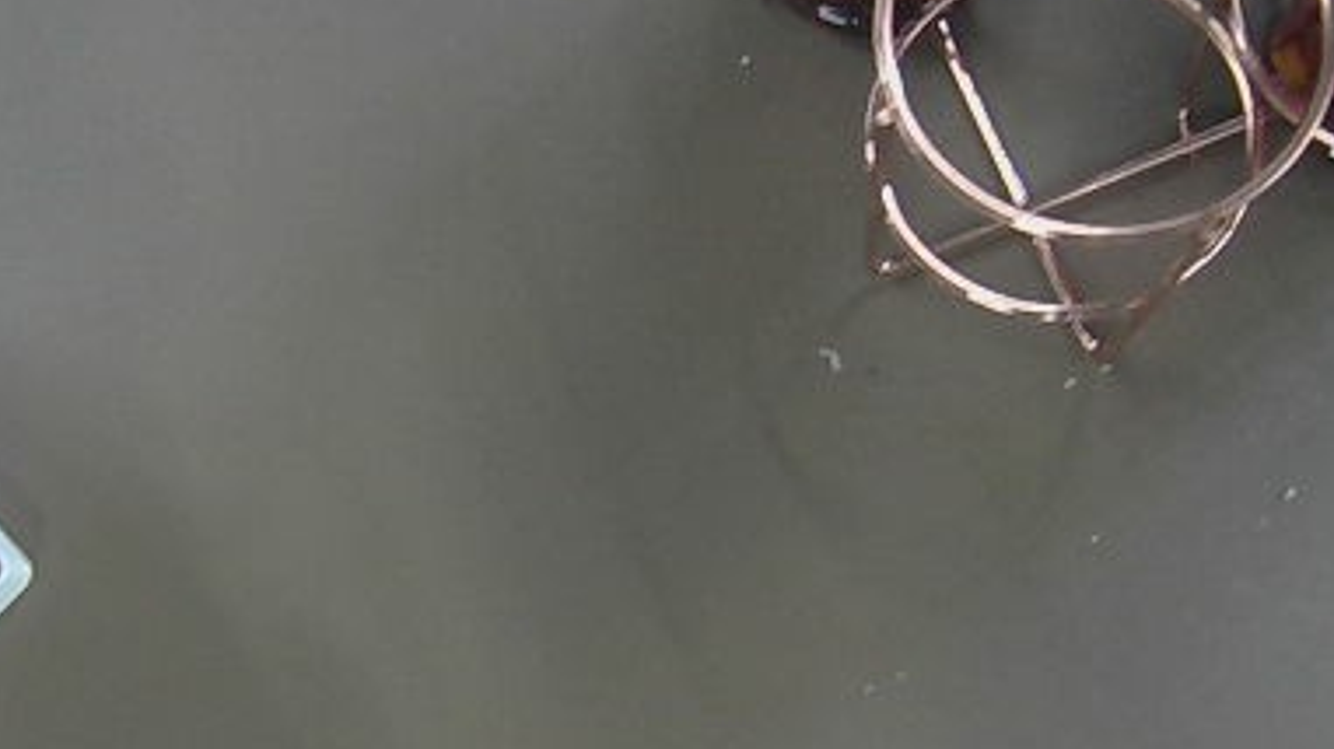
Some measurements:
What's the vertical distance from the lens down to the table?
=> 0.422 meters
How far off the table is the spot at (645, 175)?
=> 0.000 meters
